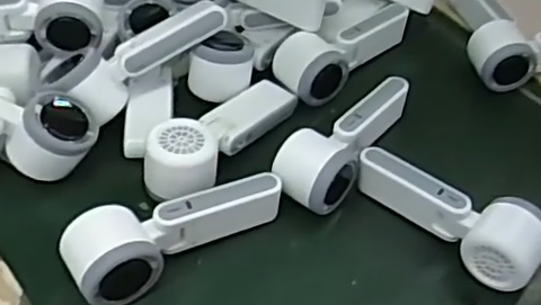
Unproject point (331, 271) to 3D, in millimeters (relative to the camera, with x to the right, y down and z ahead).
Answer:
(49, 95, 547)

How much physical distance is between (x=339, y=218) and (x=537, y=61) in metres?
0.282

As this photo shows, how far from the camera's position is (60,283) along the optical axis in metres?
0.531

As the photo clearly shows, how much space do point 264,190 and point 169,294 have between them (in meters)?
0.105

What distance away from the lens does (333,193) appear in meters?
0.574

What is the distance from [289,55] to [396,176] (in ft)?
0.541

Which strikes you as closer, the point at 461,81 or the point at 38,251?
the point at 38,251

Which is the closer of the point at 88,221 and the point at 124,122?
the point at 88,221

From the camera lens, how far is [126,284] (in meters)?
0.509

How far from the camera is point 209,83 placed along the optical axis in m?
0.657

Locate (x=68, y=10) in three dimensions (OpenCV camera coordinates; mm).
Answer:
(-179, -127, 637)

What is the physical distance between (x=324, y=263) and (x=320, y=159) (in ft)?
0.276

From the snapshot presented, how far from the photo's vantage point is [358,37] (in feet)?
2.215

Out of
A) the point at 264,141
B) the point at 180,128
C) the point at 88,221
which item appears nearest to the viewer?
the point at 88,221

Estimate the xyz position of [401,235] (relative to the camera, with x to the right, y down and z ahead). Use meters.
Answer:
(0.110, 0.070, 0.575)

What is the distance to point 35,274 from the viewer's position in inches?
21.20

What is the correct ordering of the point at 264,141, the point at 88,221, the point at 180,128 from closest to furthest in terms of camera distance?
1. the point at 88,221
2. the point at 180,128
3. the point at 264,141

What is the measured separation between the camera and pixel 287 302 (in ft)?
1.732

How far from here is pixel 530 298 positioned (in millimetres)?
527

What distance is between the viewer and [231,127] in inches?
23.75

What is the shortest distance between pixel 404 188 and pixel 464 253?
73 millimetres

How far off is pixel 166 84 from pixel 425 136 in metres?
0.267

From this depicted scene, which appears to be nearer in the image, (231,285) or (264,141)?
(231,285)
